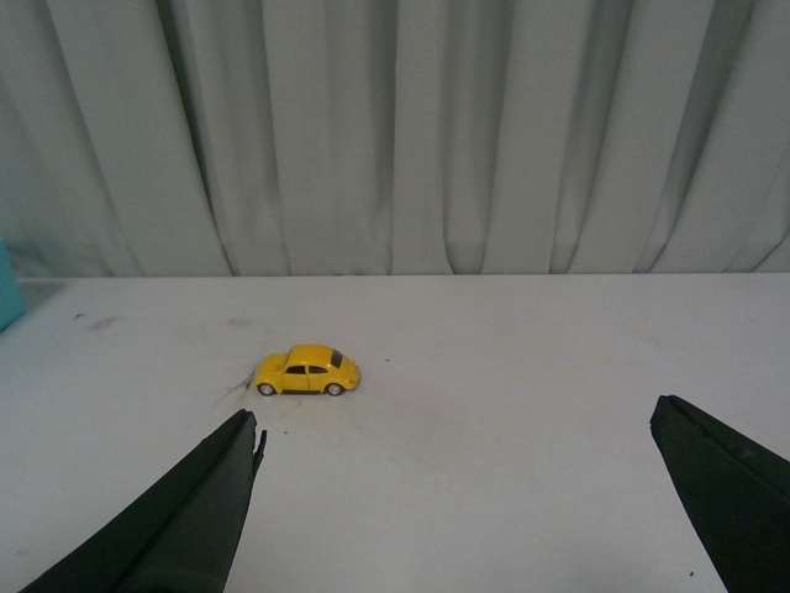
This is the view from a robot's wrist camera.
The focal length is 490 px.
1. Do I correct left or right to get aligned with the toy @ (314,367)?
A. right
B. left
B
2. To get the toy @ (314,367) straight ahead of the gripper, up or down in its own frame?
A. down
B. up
A
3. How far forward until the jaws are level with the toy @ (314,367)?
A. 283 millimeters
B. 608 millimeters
A
